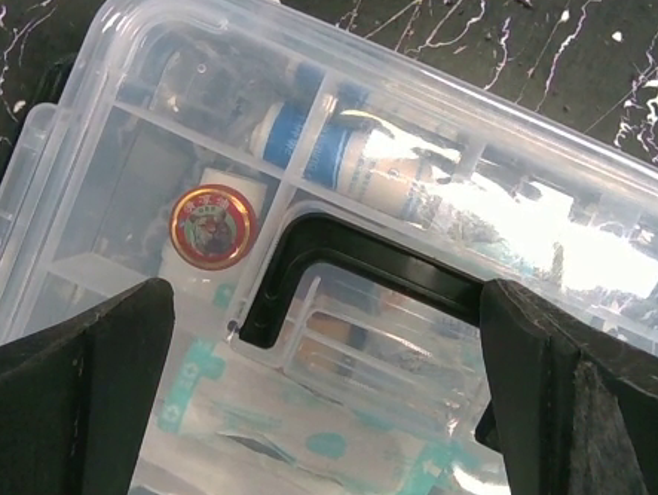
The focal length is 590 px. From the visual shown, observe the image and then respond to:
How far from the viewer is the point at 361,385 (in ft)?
0.525

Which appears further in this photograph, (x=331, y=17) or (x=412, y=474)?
(x=331, y=17)

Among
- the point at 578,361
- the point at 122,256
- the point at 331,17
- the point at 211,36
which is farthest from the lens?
the point at 331,17

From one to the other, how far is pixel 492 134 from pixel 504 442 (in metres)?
0.075

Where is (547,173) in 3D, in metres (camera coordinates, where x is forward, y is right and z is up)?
(0.148, 0.057, 0.019)

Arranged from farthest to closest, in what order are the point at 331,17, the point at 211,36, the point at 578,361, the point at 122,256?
the point at 331,17 → the point at 122,256 → the point at 211,36 → the point at 578,361

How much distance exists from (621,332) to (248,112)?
0.115 metres

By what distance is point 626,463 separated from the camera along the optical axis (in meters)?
0.073

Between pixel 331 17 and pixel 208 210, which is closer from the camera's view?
pixel 208 210

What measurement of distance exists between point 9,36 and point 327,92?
21.7 centimetres

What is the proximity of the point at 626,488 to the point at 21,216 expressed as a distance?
16.0cm

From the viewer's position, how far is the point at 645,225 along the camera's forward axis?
0.148m

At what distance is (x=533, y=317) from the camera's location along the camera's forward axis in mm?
111

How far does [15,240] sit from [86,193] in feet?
0.077

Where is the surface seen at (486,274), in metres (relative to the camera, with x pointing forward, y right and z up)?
(0.152, 0.041, -0.007)

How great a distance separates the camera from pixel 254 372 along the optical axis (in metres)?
0.177

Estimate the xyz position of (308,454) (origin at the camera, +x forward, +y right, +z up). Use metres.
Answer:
(0.178, -0.006, -0.062)

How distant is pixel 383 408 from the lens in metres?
0.160

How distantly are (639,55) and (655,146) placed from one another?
0.044 metres

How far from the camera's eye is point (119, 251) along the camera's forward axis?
0.172 metres

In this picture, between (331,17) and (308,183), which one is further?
(331,17)

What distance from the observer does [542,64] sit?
27.0 centimetres

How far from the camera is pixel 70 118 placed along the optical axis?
0.529 ft
